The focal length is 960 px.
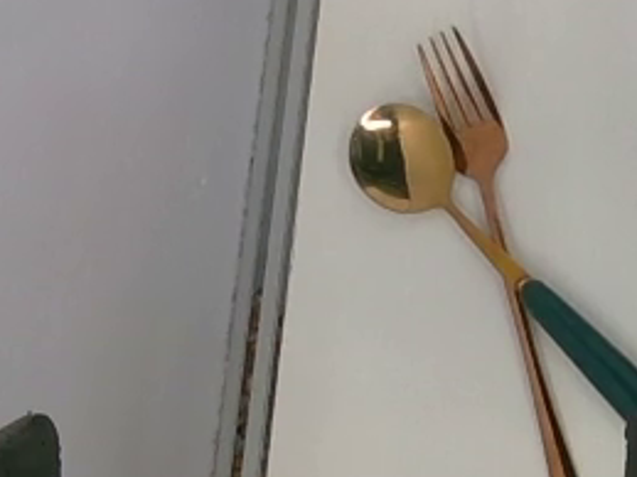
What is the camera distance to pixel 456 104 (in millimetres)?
393

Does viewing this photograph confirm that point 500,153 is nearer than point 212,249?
Yes

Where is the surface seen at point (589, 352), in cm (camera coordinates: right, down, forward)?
(9.3, 3.9, 32.5)

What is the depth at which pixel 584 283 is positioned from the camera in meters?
0.342

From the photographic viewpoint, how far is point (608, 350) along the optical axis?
0.324m

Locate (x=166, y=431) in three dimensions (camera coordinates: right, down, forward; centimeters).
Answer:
(-7.1, 9.0, 44.3)

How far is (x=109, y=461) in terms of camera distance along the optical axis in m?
0.415

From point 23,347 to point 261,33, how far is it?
22.3 centimetres

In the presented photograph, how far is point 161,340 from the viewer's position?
17.53 inches

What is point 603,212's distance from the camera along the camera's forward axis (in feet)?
1.135

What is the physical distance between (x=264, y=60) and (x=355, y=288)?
0.175m

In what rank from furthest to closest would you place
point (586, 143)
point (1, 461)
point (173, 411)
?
point (173, 411) > point (586, 143) > point (1, 461)

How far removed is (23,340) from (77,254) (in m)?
0.046

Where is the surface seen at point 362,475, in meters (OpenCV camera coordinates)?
(0.017, 0.093, 0.369)

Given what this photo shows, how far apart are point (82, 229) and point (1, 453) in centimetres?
29.6

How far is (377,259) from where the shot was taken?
0.394 metres

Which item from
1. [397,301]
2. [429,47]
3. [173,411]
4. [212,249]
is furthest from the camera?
[212,249]

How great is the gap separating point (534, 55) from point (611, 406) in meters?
0.143

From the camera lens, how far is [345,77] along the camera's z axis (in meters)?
0.433

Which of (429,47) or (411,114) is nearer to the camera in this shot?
(411,114)

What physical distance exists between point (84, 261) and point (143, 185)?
0.051 metres

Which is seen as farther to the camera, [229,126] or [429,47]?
[229,126]

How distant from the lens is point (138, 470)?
1.402ft
